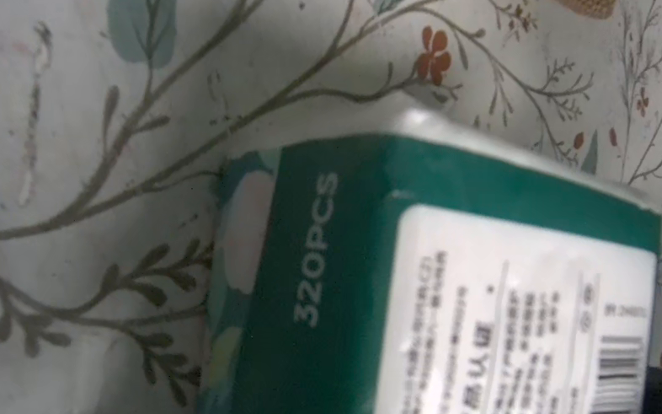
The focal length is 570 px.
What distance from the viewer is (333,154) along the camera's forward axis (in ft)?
0.294

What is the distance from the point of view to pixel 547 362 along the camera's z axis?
0.335ft

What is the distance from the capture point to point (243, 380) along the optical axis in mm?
96

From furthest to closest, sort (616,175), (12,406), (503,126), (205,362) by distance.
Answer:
(616,175) > (503,126) > (205,362) > (12,406)

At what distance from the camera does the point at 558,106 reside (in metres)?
0.226

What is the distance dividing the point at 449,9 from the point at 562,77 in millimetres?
72

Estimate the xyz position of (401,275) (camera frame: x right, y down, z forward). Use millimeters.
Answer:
(9, 9, 82)

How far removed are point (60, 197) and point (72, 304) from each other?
0.060 feet

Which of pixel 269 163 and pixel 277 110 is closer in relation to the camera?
pixel 269 163

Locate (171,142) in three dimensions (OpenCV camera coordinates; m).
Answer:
(-0.033, -0.012, 0.112)

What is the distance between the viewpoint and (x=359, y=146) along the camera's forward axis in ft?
0.282

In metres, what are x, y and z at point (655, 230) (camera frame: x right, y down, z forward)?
(0.064, 0.005, 0.126)

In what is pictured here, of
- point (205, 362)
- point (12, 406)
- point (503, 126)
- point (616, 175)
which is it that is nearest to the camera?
point (12, 406)

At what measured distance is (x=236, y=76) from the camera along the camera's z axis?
12.3 cm

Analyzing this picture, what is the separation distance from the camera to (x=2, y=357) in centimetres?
8.9

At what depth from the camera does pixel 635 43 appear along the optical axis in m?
0.271

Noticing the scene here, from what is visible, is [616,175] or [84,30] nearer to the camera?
[84,30]

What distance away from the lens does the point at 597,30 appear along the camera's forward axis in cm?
24.5

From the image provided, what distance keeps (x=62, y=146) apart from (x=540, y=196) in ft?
0.268

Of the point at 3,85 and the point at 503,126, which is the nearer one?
the point at 3,85

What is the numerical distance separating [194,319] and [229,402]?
0.023 m

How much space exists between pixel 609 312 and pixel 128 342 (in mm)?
91
